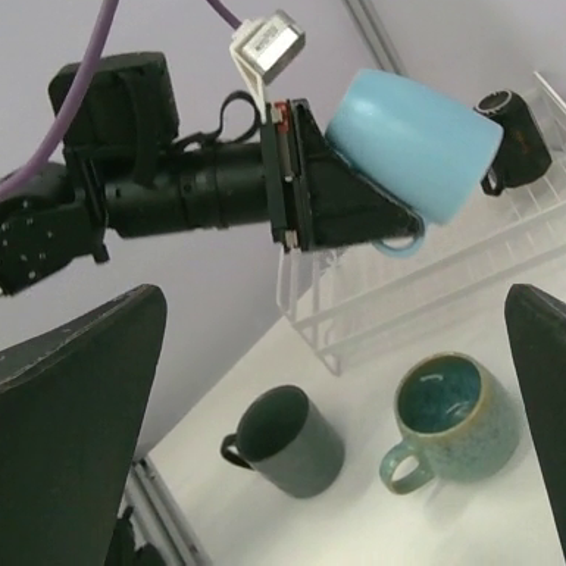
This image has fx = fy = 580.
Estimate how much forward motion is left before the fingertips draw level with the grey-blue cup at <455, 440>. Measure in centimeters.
9.0
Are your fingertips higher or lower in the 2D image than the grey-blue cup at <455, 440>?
higher
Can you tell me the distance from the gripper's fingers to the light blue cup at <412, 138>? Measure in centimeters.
24.8
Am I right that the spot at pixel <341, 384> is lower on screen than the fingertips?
yes
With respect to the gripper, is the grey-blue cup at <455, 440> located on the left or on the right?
right
